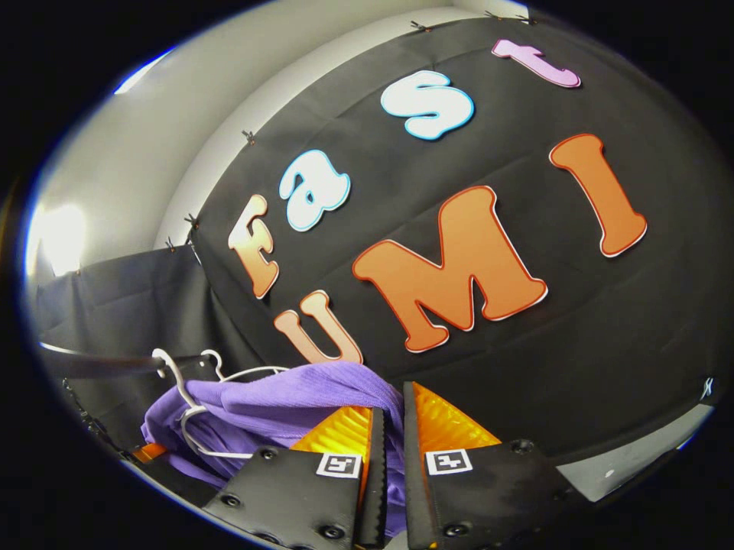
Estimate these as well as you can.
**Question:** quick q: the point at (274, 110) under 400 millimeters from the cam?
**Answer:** nope

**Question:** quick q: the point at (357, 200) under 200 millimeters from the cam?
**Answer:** nope

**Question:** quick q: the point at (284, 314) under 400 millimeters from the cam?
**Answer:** nope

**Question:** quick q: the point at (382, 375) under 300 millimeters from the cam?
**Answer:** nope

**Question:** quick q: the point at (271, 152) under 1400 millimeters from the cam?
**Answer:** yep

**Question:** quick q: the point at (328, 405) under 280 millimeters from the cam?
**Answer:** yep

